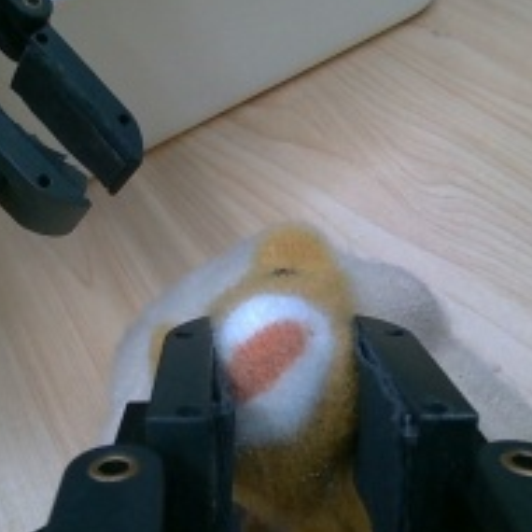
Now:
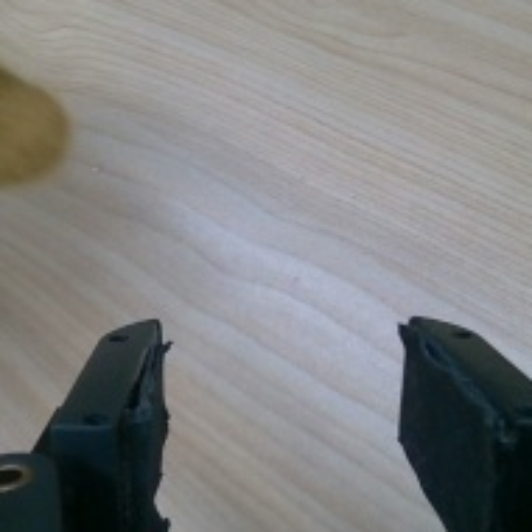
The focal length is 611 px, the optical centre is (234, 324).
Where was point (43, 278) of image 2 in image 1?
hidden
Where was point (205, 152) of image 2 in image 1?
out of view
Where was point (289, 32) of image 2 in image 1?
out of view
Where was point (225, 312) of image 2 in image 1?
out of view
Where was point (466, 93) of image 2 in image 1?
out of view
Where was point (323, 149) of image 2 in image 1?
out of view
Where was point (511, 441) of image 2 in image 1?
on the gripper
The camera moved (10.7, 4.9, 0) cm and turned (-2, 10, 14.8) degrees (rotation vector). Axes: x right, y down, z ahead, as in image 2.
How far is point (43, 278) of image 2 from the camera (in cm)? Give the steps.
Same point in image 1: hidden, so can't triangulate
Depth ≈ 21.1 cm
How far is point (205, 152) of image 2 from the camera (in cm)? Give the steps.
Same point in image 1: out of view, so can't triangulate
Depth ≈ 22.7 cm
